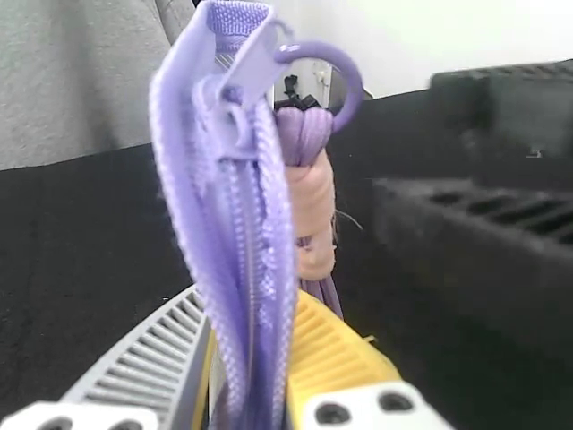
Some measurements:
For the spot at (133, 24) versus the spot at (140, 311), closer to the camera is the spot at (140, 311).
The spot at (31, 181) is at a depth of 44.8 cm.
Given the spot at (237, 270) and the spot at (451, 399), the farther one from the lens is the spot at (451, 399).
The nearer to the camera, of the spot at (338, 202) and the spot at (379, 330), is the spot at (379, 330).
